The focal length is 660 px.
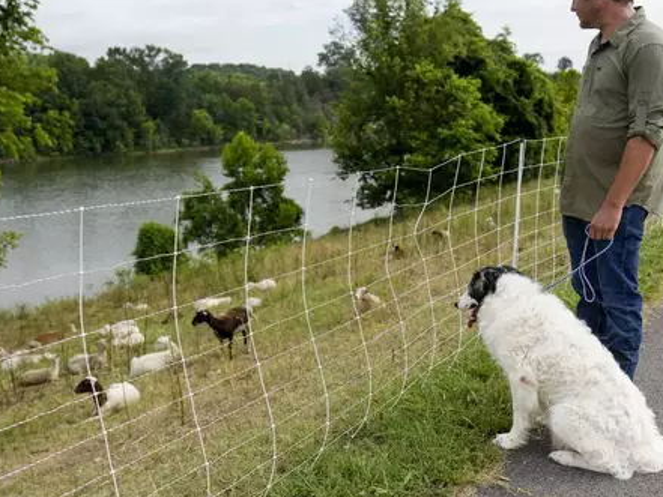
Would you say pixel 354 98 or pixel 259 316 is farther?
pixel 354 98

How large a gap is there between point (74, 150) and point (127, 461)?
6669 cm

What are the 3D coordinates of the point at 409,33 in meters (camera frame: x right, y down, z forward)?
(2.87, -7.98, 25.04)

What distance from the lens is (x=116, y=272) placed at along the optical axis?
1947cm

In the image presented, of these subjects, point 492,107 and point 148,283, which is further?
point 492,107

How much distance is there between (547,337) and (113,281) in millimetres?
16506

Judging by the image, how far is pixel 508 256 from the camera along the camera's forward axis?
8074 millimetres

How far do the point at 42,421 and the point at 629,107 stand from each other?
16.0ft

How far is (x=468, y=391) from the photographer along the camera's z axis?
4.16m

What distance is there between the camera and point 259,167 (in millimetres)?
32761

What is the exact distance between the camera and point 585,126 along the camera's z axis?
11.8ft

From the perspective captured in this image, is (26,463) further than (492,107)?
No

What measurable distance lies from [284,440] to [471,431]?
1.03 metres

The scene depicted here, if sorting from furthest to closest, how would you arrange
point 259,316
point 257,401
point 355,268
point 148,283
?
point 148,283 → point 355,268 → point 259,316 → point 257,401

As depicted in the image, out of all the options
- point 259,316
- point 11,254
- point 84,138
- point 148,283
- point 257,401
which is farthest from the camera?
point 84,138

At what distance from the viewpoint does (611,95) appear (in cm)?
346

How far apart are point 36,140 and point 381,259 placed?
27.5 ft

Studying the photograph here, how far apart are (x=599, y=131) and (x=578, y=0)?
0.66 m

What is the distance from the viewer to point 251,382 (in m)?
5.34

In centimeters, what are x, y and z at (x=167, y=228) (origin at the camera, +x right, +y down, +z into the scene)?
(-598, -71, 2385)

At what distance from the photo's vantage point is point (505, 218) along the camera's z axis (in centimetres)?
1174

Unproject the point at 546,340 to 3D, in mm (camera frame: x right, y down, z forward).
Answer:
(1069, 459, 3408)

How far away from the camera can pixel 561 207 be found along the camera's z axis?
3880 mm
